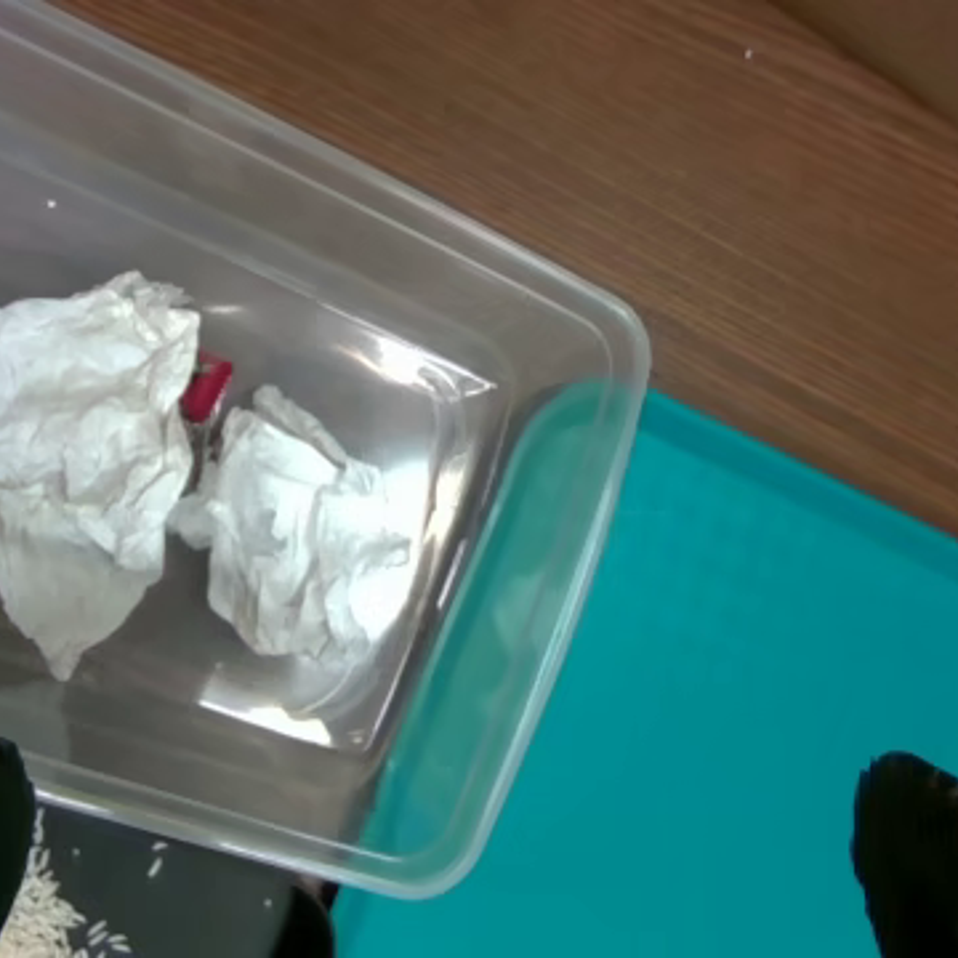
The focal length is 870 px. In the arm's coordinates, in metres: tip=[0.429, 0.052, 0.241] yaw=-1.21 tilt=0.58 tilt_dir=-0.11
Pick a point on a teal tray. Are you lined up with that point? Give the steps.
Teal tray: pixel (807, 639)
Where the gripper would land: (263, 609)
Offset right in the image ≈ 0.251 m
Offset up in the image ≈ -0.020 m
Image right, in the arm's axes = (cos(yaw), sin(yaw)) = (cos(-1.21), sin(-1.21)) = (0.353, -0.936)
Image up, in the arm's axes = (-sin(yaw), cos(yaw)) = (0.936, 0.353)
Move = offset right × image right + offset up × image up = 0.251 × (0.353, -0.936) + (-0.020) × (0.936, 0.353) = (0.070, -0.242) m
New position = tip + move = (0.429, 0.052) + (0.070, -0.242) = (0.499, -0.190) m
Distance to move = √(0.070² + (-0.242)²) = 0.252 m
Lined up (within 0.02 m)? 0.252 ≥ 0.02, so no
